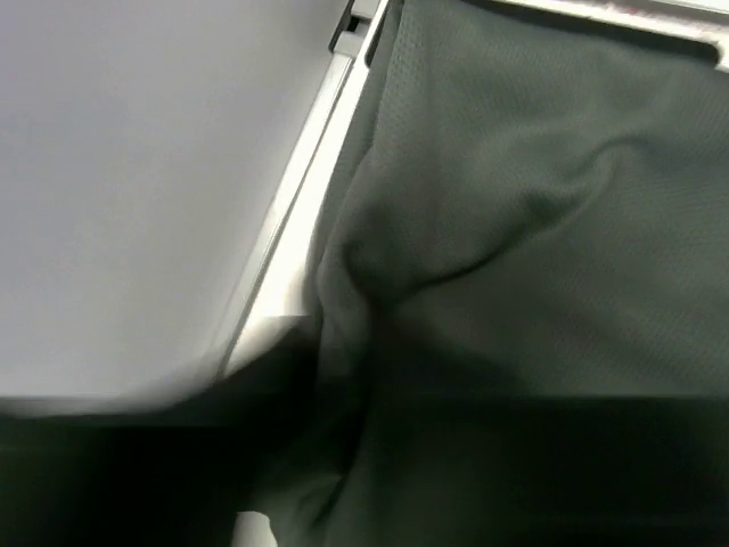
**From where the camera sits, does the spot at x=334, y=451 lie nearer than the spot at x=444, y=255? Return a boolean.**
true

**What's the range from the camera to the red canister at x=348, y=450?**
not visible

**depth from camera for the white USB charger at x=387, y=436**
white USB charger not found

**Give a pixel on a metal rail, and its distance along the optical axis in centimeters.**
x=291, y=194, 19.1cm

